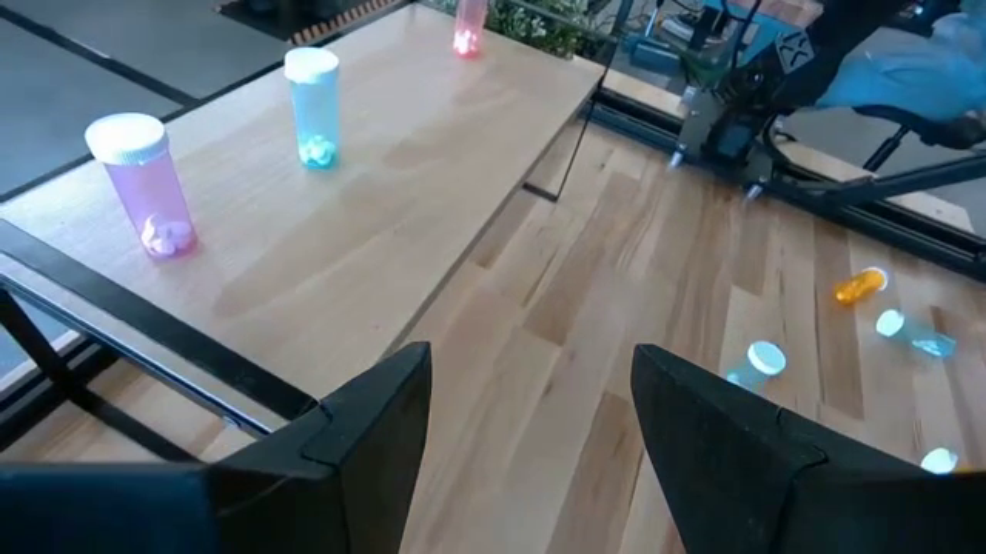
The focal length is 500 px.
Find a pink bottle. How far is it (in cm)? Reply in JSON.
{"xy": [125, 136], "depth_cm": 18.9}
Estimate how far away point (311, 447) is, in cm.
6.1
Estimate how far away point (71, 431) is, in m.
0.307
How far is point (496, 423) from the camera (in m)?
0.368
